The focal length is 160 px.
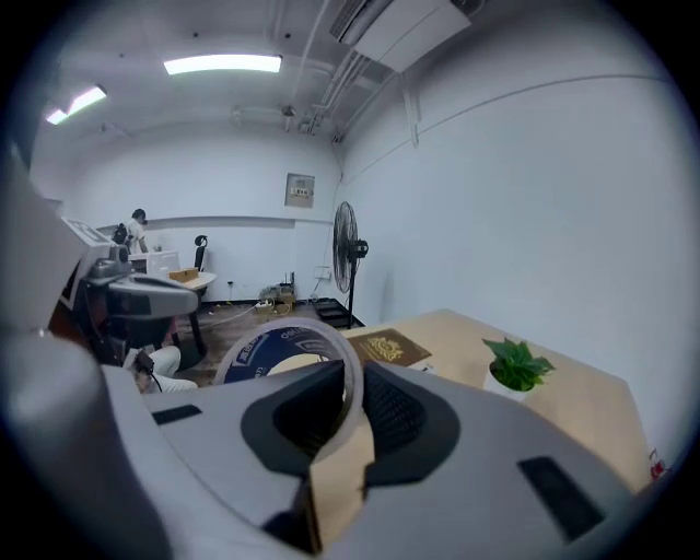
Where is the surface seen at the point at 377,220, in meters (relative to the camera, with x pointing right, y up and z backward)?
(0.280, 0.663, -1.712)

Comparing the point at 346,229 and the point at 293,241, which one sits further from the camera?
the point at 293,241

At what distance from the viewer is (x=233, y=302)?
2.34 meters

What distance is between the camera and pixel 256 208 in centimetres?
215.8

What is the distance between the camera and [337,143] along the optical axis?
92.85 inches

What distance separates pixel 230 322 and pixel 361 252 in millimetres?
1912

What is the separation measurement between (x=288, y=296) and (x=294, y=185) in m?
1.76

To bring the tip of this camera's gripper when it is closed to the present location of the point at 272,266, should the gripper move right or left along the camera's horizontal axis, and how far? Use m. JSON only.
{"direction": "left", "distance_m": 1.268}

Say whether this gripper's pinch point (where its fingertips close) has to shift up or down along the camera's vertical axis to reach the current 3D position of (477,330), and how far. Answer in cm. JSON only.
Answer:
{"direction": "down", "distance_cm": 16.6}

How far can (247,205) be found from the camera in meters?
2.09

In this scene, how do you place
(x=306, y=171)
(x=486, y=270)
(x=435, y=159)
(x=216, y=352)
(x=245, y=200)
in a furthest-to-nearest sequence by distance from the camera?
(x=306, y=171), (x=245, y=200), (x=216, y=352), (x=435, y=159), (x=486, y=270)

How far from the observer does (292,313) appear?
235.5 centimetres

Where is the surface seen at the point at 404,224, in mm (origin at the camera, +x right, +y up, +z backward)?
(459, 501, -1376)

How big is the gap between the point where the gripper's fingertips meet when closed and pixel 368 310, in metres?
1.89

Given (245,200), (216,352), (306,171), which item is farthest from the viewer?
(306,171)

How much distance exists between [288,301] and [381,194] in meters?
1.97

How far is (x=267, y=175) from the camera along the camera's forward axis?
2.09 m

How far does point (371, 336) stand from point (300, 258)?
8.011ft

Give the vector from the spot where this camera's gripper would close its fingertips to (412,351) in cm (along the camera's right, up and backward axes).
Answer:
(14.8, -10.9, -24.6)

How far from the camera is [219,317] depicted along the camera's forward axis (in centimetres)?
190.1

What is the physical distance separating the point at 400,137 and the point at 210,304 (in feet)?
11.20

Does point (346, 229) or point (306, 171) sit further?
point (306, 171)

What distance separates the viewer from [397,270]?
1.49 metres

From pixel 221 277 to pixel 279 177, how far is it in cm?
178.8

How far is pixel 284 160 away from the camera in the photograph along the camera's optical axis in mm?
2123

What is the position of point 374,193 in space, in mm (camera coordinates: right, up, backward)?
(257, 1008, -1736)

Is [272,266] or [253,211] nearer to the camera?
[253,211]
